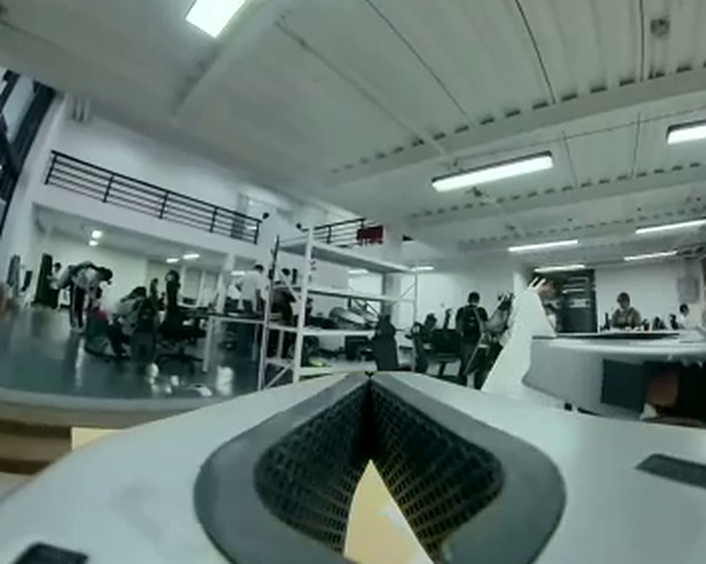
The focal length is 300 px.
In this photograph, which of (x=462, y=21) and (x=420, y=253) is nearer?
(x=462, y=21)

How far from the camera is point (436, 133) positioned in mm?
2495

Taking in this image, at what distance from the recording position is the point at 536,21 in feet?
3.888

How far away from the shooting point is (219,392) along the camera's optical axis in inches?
112.11

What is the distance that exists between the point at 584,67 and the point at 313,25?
73.45 inches

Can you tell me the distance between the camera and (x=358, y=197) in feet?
12.899

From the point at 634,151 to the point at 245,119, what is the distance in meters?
3.968

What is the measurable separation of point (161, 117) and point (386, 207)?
3.044 metres

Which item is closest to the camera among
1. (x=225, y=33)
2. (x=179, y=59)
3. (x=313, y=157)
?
(x=225, y=33)

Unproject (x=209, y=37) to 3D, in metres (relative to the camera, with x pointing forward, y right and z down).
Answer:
(1.497, -0.980, -1.575)

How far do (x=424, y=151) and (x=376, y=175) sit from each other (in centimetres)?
62.3

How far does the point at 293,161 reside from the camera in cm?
325.5

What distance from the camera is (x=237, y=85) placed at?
2.010 metres

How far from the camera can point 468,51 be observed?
1.523m

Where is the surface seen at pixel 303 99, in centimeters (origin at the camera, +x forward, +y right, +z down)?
(216.2, -41.4, -147.0)

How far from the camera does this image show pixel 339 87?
6.550 feet

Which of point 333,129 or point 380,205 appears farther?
point 380,205

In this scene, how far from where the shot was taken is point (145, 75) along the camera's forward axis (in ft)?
5.993

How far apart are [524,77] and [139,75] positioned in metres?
3.017

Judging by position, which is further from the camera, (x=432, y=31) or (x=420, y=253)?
(x=420, y=253)

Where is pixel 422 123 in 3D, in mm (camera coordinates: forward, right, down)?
(2368, 609, -1374)

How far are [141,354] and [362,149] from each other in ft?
11.585

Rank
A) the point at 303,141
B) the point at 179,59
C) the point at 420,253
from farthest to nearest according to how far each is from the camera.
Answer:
the point at 420,253 > the point at 303,141 > the point at 179,59
